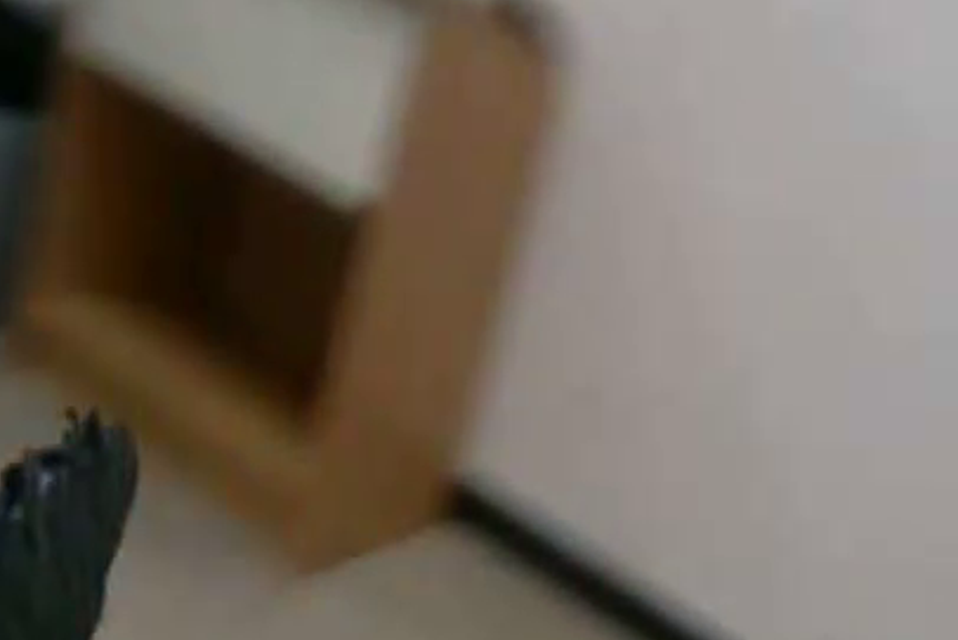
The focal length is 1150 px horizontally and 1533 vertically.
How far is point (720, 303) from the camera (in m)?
1.270
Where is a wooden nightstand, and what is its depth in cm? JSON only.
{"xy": [293, 135], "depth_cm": 105.7}
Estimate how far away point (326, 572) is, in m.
1.167
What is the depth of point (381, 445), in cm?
122.2
